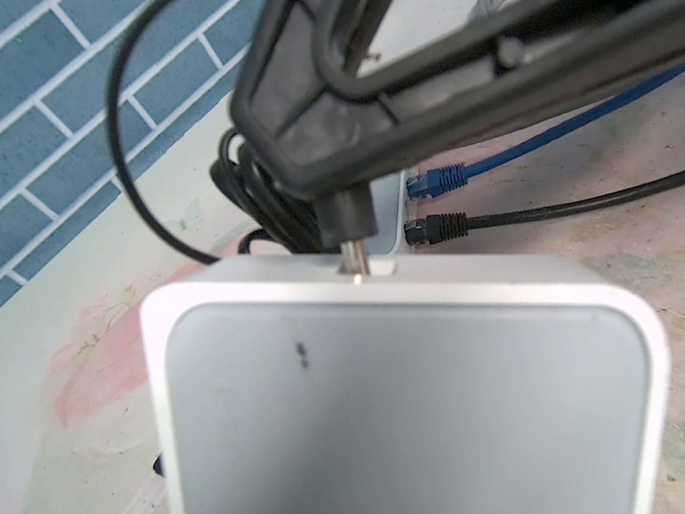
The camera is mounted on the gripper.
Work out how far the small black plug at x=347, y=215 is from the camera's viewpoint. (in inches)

I'd estimate 2.7 inches.

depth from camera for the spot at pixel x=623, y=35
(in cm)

I'd say 4.9 centimeters.

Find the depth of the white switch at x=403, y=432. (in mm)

Roughly 66 millimeters from the viewpoint.

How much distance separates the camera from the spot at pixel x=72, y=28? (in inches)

Somewhere near 18.4 inches.

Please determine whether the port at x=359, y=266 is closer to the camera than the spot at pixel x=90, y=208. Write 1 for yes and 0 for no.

1

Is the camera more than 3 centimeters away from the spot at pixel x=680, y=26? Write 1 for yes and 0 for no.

1

